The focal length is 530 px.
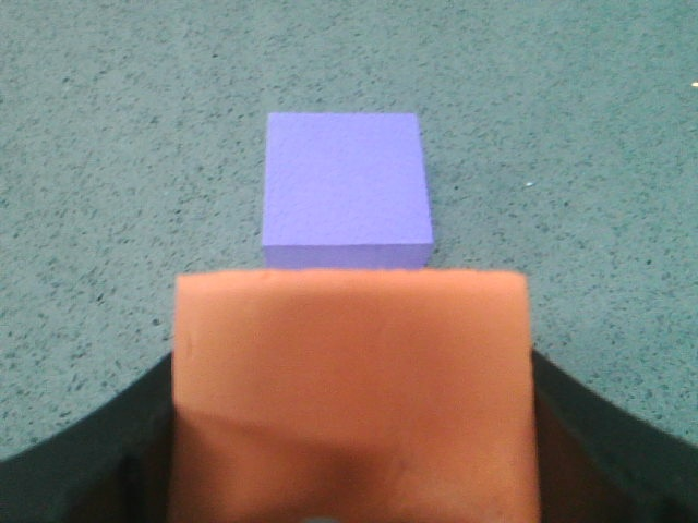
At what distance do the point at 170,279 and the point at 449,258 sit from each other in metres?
0.13

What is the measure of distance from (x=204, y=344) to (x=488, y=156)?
0.757 ft

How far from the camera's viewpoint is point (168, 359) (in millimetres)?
101

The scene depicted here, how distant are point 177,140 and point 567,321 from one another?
0.21m

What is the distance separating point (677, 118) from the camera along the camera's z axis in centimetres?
30.5

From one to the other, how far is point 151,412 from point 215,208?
0.19 meters

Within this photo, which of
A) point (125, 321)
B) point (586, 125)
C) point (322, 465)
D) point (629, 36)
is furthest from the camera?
point (629, 36)

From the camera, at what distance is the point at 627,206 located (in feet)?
0.89

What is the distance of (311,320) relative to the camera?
83 millimetres

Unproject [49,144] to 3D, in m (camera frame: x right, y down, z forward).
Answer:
(-0.154, -0.048, 0.276)

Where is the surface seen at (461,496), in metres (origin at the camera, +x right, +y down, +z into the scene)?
(0.017, 0.039, 0.082)

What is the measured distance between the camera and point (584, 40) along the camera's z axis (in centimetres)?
33.4

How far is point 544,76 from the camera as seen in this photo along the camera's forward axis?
12.46 inches

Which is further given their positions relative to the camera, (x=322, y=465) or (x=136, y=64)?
(x=136, y=64)

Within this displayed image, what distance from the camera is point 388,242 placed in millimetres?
187

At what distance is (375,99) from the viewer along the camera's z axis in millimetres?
301

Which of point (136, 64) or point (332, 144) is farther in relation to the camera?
point (136, 64)

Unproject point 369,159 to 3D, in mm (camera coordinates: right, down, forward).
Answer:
(7, -30, 205)

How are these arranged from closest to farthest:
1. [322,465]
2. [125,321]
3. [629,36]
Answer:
1. [322,465]
2. [125,321]
3. [629,36]

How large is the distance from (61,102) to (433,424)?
0.29 meters

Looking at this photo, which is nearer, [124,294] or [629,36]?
[124,294]

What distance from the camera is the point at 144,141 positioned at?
28.0cm

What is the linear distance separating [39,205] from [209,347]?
0.22m
